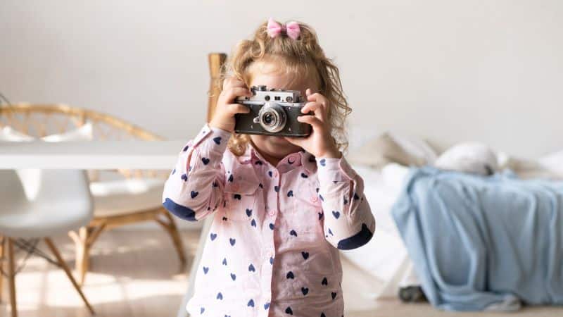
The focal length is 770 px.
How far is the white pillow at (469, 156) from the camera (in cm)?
346.7
